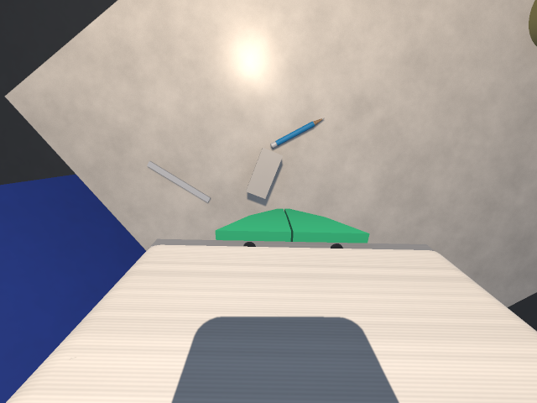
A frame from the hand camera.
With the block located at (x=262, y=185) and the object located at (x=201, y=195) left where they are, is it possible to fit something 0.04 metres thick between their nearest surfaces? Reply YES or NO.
YES

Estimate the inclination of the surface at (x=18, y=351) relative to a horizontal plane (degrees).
90

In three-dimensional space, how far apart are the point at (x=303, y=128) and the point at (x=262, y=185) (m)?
0.10

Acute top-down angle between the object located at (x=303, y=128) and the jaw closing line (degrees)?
28

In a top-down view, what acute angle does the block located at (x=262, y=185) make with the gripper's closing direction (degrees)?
69

